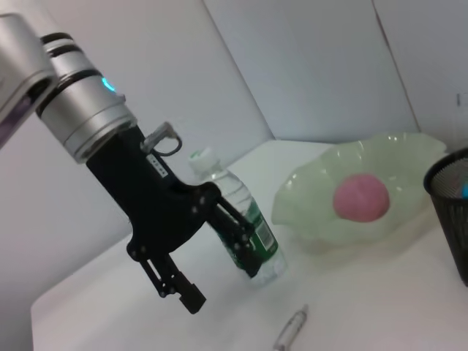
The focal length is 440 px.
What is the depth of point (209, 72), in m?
0.94
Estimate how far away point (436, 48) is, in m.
0.55
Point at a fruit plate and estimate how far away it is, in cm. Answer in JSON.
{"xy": [409, 150], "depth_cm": 56.9}
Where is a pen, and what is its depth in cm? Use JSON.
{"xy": [290, 329], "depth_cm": 43.4}
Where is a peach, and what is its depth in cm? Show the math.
Location: (360, 197)
Edge pixels: (333, 198), (389, 198)
Apparent size = 389 - 333 = 56 px
Actual size ~ 6.3 cm
Depth = focal length * actual size / apparent size = 440 * 6.3 / 56 = 49.5 cm
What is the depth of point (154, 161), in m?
0.37
